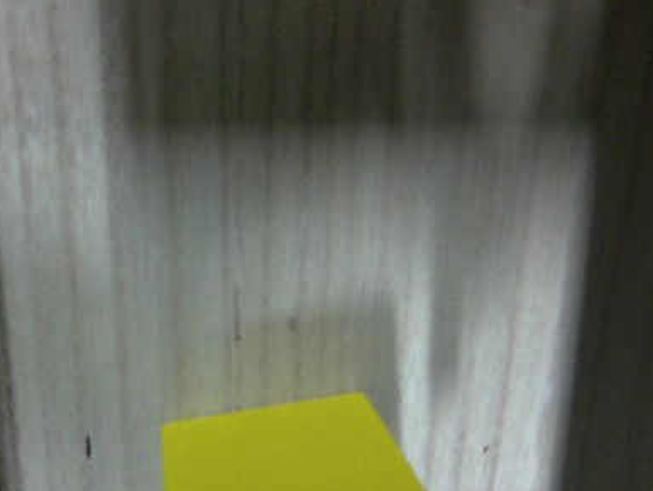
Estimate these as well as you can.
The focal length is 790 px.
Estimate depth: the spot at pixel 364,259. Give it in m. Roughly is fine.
approximately 0.19 m

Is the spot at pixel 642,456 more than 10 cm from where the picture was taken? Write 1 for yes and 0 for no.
1

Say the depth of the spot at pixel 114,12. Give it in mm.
approximately 163 mm

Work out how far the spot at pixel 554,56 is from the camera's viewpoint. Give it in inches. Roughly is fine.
approximately 7 in

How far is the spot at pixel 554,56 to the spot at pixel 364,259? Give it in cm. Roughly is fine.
approximately 6 cm

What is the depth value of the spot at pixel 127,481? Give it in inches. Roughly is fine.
approximately 8 in

